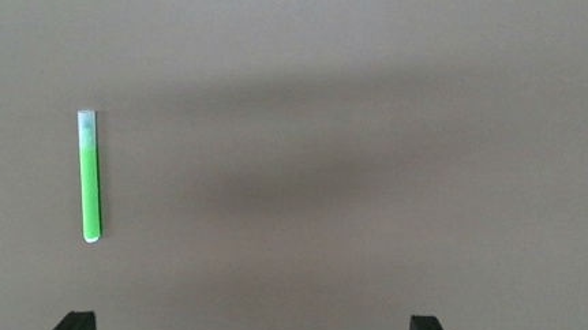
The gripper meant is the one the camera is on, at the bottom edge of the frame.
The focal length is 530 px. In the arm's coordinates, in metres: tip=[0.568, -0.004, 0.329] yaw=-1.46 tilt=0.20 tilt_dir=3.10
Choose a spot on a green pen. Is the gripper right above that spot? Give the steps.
Green pen: pixel (87, 150)
Where the gripper would land: (287, 91)
Gap right in the picture ≈ -0.190 m
Gap up in the picture ≈ -0.053 m
Picture right, in the arm's axes = (cos(yaw), sin(yaw)) = (cos(-1.46), sin(-1.46)) = (0.111, -0.994)
Picture up, in the arm's axes = (-sin(yaw), cos(yaw)) = (0.994, 0.111)
Move = gap right · picture right + gap up · picture up = -0.190 · (0.111, -0.994) + (-0.053) · (0.994, 0.111) = (-0.074, 0.183) m
Target = tip + move = (0.568, -0.004) + (-0.074, 0.183) = (0.494, 0.179) m
Distance to move = √((-0.074)² + 0.183²) = 0.197 m
Lined up (within 0.02 m)? 0.197 ≥ 0.02, so no
